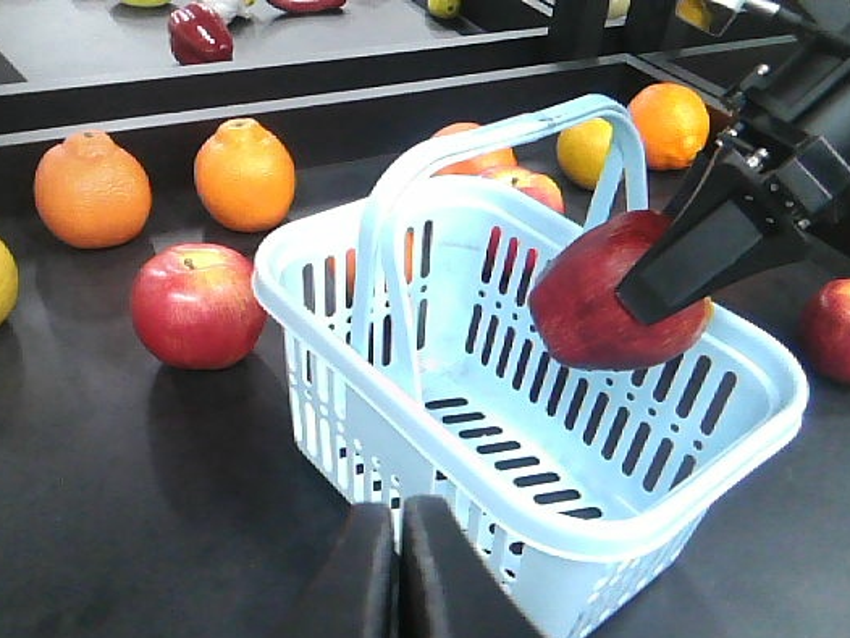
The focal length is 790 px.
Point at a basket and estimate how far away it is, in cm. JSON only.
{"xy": [580, 475], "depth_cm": 53.6}
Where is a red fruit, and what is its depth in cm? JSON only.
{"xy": [587, 330], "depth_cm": 37.4}
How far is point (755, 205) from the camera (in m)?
0.31
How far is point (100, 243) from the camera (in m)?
0.69
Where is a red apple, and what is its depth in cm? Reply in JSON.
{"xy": [196, 310], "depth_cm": 54.1}
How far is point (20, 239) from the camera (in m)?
0.71
